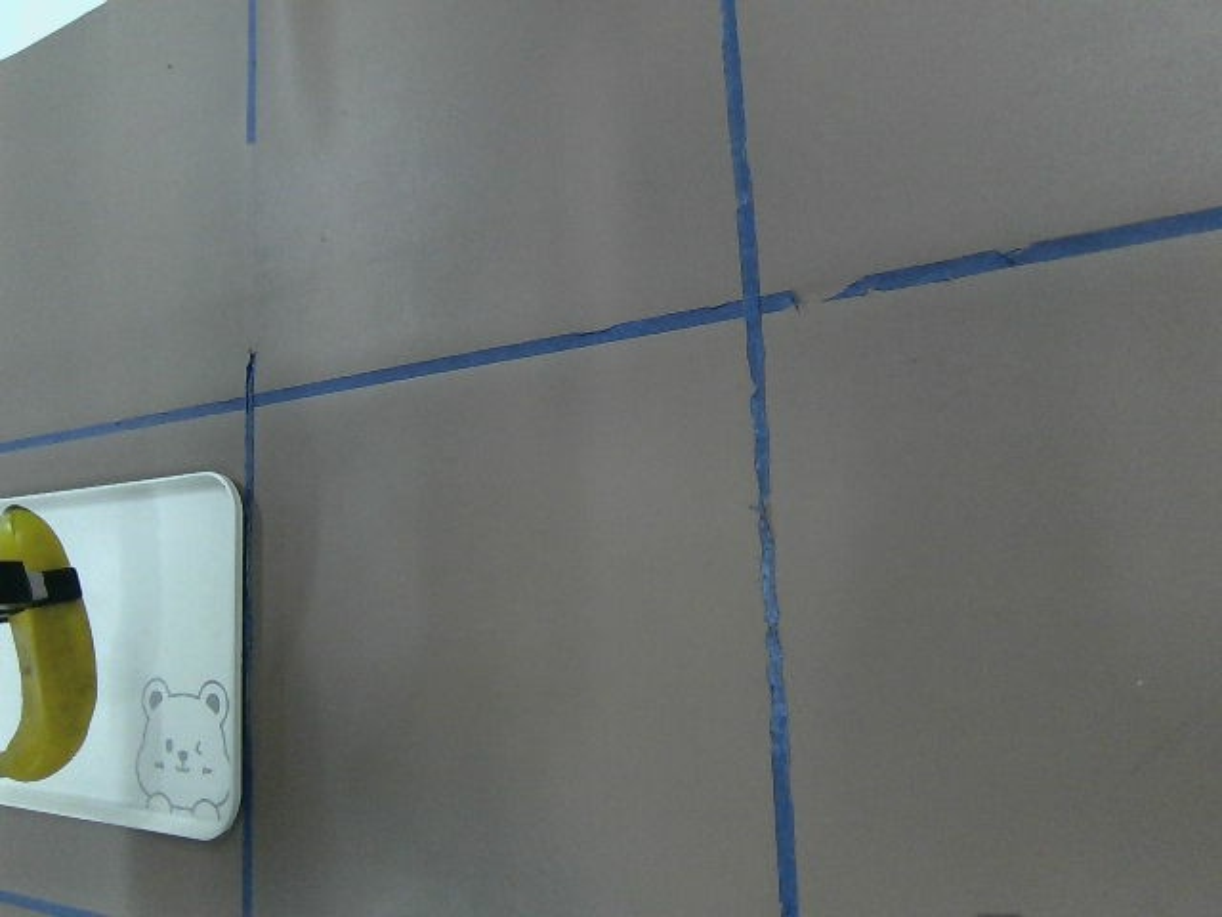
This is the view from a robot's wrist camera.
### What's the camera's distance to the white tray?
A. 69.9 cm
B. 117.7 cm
A

